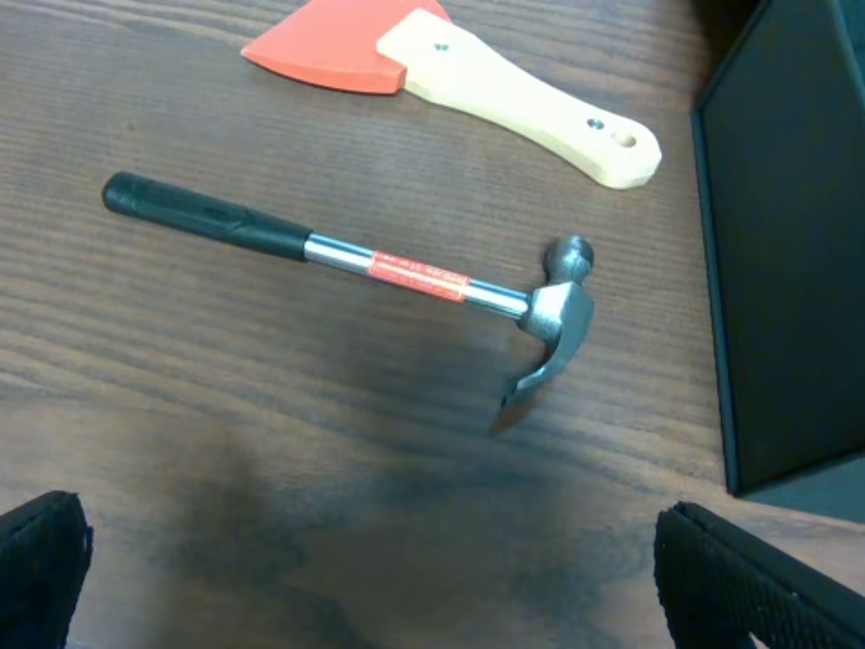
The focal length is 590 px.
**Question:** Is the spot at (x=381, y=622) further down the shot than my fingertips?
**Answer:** yes

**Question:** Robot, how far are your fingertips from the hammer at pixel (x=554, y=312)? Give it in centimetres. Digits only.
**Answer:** 12.3

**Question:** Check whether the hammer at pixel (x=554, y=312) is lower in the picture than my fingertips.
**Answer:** no

